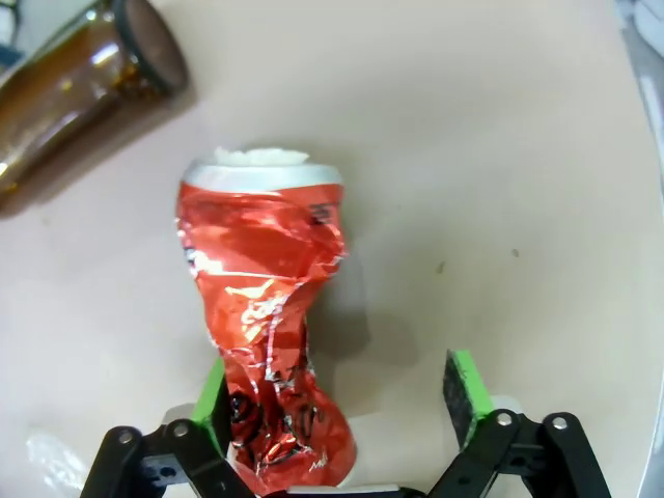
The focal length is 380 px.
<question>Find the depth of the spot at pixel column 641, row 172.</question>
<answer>The camera sees the spot at pixel column 641, row 172 at a depth of 136 millimeters.</answer>
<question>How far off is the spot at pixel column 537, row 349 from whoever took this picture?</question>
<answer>The photo places the spot at pixel column 537, row 349 at a depth of 156 millimeters.</answer>
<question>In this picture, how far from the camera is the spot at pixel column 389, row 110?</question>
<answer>The photo places the spot at pixel column 389, row 110 at a depth of 140 millimeters.</answer>
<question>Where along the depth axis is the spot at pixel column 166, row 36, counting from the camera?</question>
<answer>From the viewpoint of this photo, the spot at pixel column 166, row 36 is 132 millimeters away.</answer>
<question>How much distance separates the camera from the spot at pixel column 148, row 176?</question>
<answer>The depth of the spot at pixel column 148, row 176 is 151 millimeters.</answer>
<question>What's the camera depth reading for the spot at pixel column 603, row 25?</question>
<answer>The distance between the lens and the spot at pixel column 603, row 25 is 123 millimeters.</answer>
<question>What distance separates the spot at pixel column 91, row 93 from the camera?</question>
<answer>From the viewpoint of this photo, the spot at pixel column 91, row 93 is 109 millimeters away.</answer>
